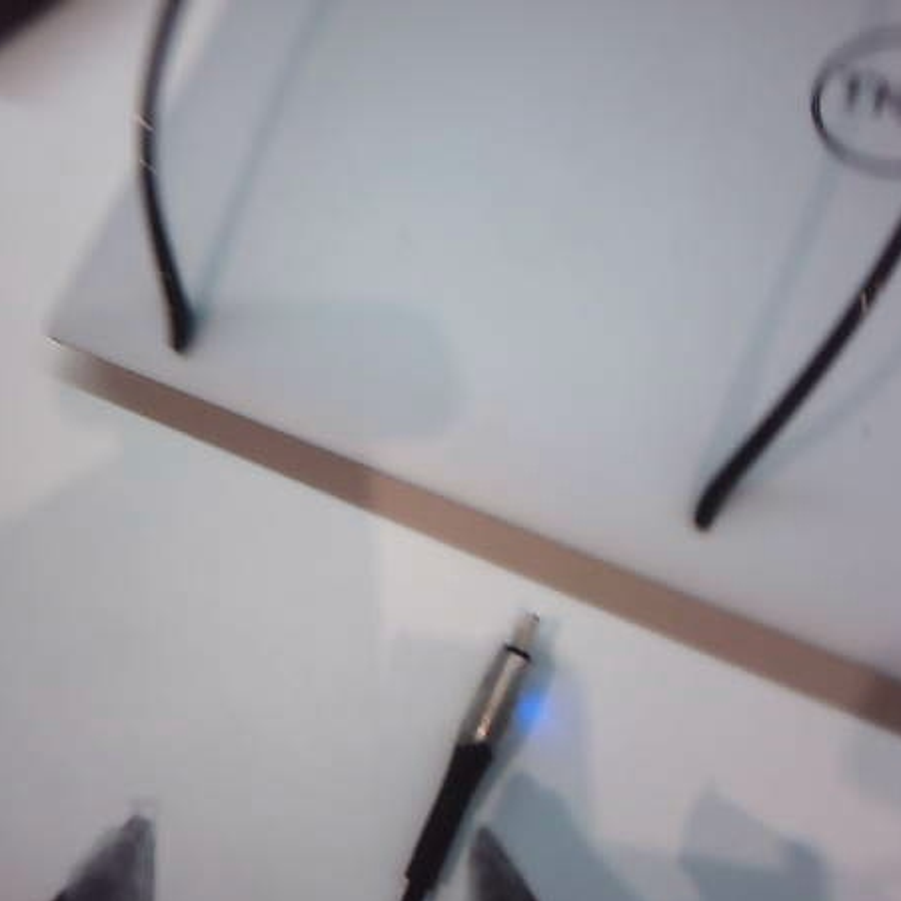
[request] What is the separation between the fingertips and the plug at (498, 690)?
[A] 0.084 metres [B] 0.044 metres
[reply] A
